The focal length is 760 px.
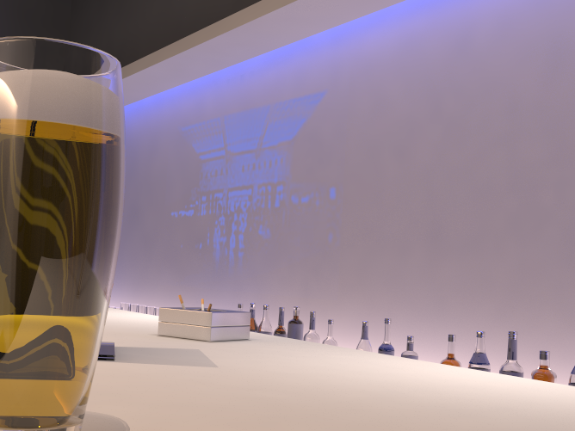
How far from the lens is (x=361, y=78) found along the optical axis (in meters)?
3.79

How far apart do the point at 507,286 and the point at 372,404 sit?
2369mm

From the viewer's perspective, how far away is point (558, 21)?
9.56 feet

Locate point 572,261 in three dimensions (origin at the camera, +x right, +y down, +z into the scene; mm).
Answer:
(1008, 163, 2764)

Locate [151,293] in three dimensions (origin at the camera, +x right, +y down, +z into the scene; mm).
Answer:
(-982, 564, 5434)

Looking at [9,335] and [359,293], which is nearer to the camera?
[9,335]

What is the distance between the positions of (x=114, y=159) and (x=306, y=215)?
358 centimetres

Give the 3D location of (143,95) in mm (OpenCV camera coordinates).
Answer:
(-1024, -849, 5389)

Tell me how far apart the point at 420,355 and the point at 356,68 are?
1.45 m

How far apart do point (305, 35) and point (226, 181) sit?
1178mm

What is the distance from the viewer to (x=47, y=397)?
44 centimetres

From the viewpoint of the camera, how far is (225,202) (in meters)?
4.72

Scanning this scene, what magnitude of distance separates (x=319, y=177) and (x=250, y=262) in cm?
75

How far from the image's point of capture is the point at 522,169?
2.97 m

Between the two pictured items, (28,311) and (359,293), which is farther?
(359,293)

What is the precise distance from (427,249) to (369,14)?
123 centimetres

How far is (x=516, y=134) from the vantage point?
302 centimetres

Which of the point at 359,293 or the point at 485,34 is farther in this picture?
the point at 359,293

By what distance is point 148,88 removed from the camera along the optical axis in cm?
515

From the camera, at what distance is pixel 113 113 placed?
0.47 meters

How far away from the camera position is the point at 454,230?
321 centimetres

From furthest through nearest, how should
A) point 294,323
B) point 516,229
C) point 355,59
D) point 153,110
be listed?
point 153,110, point 355,59, point 294,323, point 516,229

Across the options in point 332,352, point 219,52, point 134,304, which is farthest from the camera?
point 134,304
